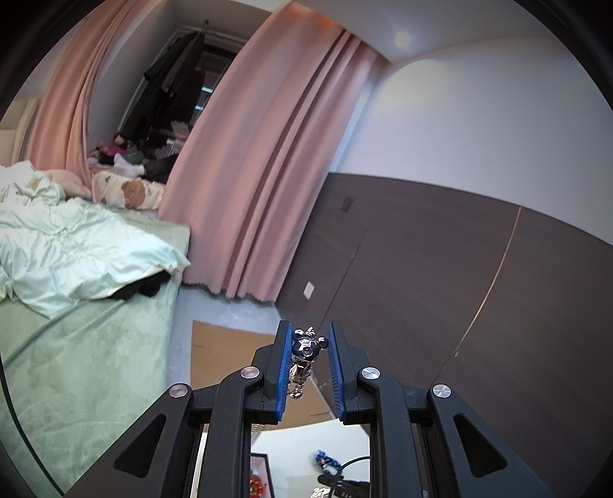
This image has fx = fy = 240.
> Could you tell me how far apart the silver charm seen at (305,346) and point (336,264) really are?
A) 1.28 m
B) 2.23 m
A
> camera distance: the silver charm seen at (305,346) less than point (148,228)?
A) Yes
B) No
A
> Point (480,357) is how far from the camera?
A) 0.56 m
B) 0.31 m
A
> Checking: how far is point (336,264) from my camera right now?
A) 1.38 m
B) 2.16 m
A
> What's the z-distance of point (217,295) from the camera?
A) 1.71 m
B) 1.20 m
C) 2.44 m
A
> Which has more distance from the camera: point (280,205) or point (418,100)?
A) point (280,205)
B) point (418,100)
A
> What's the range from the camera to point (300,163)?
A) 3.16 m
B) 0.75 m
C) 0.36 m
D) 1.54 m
D
